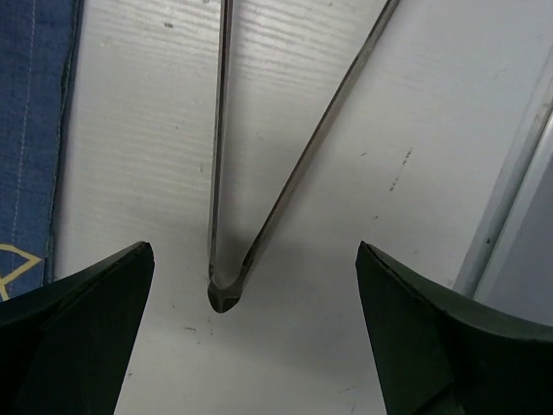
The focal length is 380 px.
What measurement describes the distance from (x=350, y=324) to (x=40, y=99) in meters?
0.217

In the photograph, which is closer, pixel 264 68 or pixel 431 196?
pixel 264 68

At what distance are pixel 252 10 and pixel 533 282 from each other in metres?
0.229

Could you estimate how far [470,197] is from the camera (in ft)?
0.715

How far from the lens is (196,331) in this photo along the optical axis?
0.239 meters

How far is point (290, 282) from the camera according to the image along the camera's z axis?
23.1cm

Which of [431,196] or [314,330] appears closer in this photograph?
[431,196]

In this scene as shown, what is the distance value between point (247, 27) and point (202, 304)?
159 millimetres

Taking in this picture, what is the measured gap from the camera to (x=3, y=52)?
18.9 cm

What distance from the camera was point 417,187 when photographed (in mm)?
216

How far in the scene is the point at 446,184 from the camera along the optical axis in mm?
215

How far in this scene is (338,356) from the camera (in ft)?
0.808

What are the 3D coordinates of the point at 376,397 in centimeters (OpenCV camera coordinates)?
(6.7, 12.9, 25.7)

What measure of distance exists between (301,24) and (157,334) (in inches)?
7.84

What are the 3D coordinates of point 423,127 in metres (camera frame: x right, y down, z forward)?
(0.079, -0.043, 0.206)

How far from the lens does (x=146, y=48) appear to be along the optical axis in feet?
0.631

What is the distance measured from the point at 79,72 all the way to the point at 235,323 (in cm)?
16.8

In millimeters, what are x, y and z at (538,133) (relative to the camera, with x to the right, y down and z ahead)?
(146, -41, 213)

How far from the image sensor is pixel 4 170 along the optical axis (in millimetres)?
206

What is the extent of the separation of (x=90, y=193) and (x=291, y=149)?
115 mm

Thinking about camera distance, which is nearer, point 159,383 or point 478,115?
point 478,115
